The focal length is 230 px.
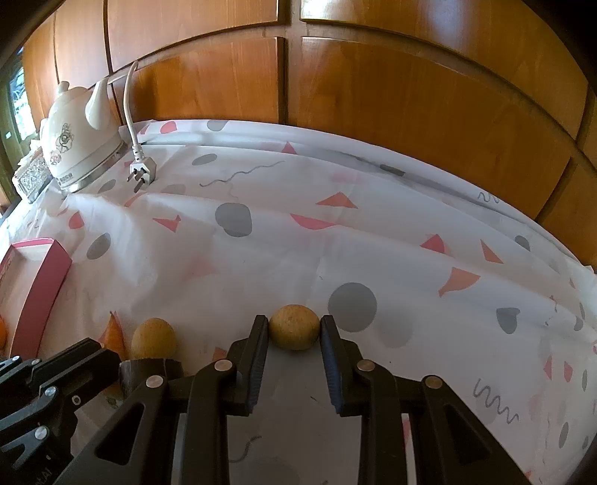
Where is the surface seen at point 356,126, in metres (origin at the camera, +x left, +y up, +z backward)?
(-0.072, 0.151, -0.222)

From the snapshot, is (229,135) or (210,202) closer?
(210,202)

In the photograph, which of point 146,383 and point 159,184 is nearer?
point 146,383

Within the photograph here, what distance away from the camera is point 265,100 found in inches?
9.21

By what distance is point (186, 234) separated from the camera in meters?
0.16

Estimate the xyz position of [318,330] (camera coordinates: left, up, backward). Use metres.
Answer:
(-0.013, -0.035, -0.111)

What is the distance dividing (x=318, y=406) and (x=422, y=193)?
0.692 feet

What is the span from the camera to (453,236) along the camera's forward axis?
17.5 centimetres

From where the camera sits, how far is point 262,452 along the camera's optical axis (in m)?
0.09

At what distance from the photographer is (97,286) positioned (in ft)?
0.43

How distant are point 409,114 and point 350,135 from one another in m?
0.07

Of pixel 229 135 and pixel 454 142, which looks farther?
pixel 229 135

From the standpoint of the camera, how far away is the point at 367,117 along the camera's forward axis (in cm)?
21.0

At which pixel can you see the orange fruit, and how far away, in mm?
(114, 336), 109 mm

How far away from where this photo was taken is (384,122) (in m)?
0.21

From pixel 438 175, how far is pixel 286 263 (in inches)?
7.83

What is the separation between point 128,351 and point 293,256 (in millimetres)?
126

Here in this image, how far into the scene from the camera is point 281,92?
0.729 feet
